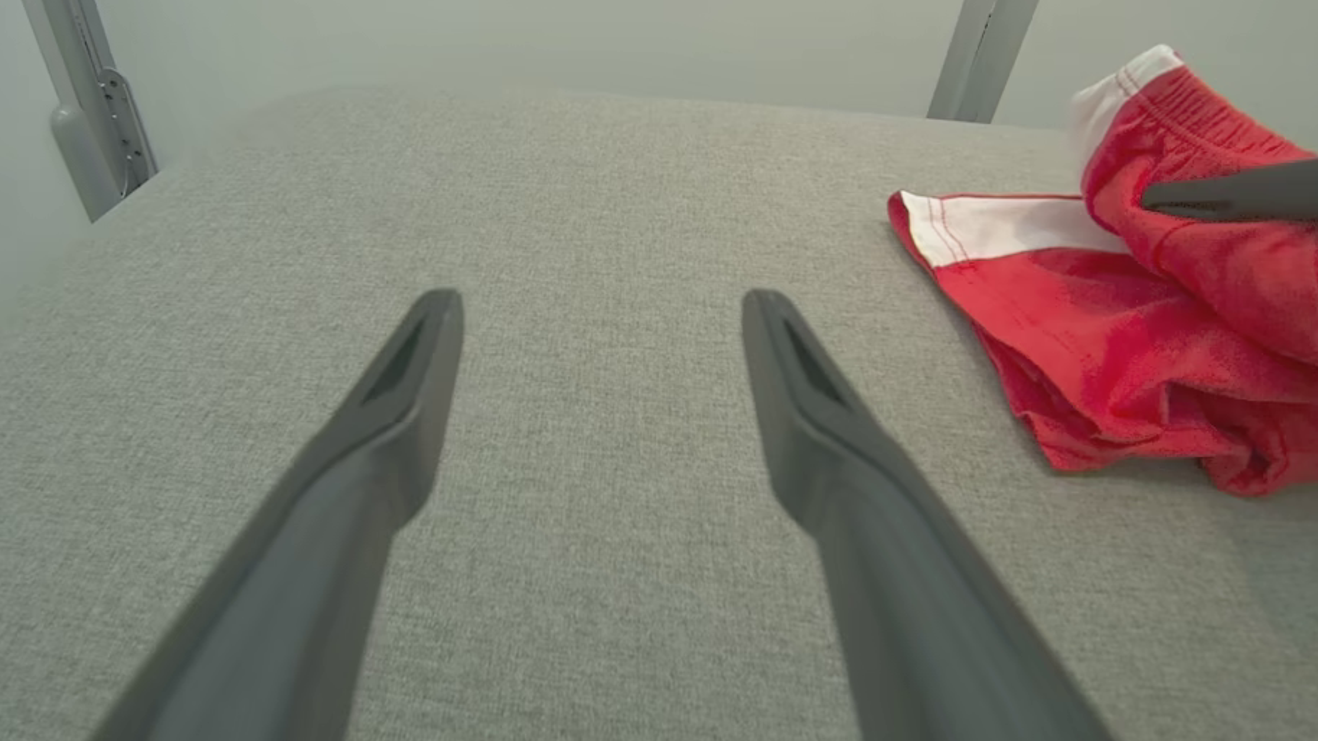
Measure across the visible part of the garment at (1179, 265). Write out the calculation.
Actual span ≈ 15.3 cm
Edge pixels: (1082, 93), (1301, 482)
Span in the image = √((1301 - 1082)² + (482 - 93)²) = 446 px
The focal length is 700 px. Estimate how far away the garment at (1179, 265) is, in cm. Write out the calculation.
Distance = focal length × actual span / span in the image = 700 × 15.3 / 446 = 24.0 cm
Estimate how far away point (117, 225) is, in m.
0.373
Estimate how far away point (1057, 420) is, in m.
0.236
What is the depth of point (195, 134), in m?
0.905
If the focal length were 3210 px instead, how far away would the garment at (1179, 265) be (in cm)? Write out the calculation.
Distance = focal length × actual span / span in the image = 3210 × 15.3 / 446 = 110.1 cm
